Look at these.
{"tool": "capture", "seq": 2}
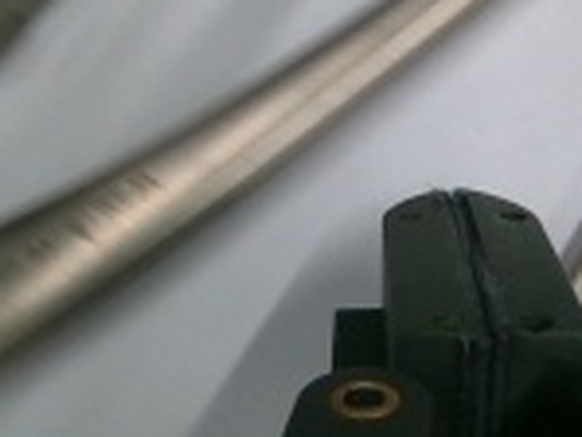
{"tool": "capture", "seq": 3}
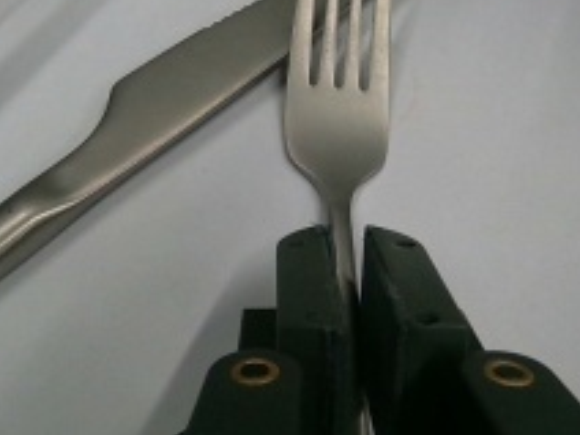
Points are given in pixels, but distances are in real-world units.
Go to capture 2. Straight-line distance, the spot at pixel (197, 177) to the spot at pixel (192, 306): 1.8 cm.
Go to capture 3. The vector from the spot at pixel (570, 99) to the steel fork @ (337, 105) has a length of 6.1 cm.
